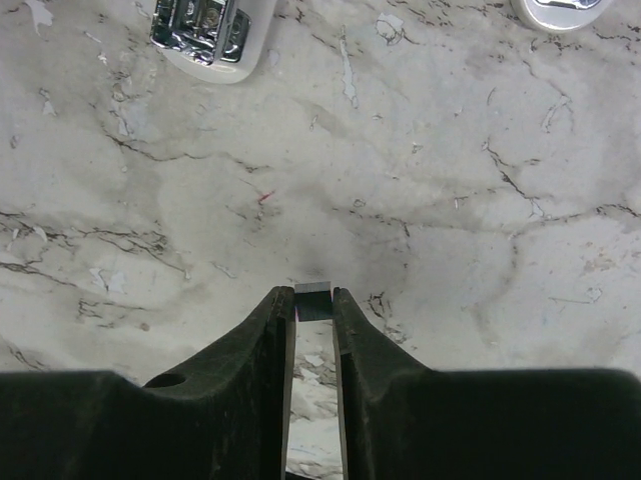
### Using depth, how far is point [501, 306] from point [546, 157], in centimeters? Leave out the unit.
6

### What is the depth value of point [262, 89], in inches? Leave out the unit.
5

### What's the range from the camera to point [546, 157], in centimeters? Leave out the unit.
14

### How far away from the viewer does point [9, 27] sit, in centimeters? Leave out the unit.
13

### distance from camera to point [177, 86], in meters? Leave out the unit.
0.14

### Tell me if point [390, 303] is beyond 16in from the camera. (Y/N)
N

